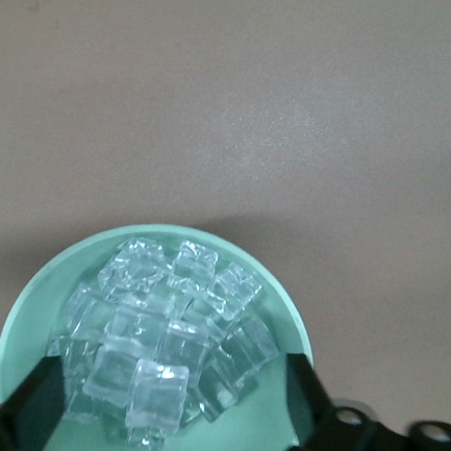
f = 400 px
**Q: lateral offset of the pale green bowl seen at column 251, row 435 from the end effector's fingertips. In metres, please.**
Looks like 0.03 m to the right.

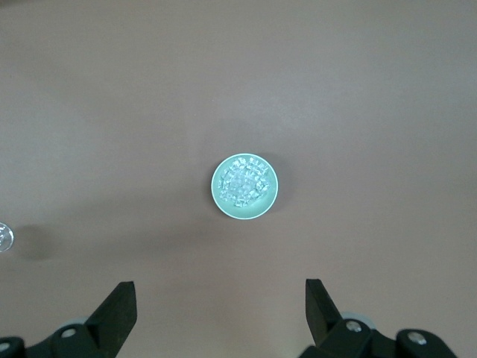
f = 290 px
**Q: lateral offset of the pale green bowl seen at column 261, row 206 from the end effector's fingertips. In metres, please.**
Looks like 0.06 m to the right.

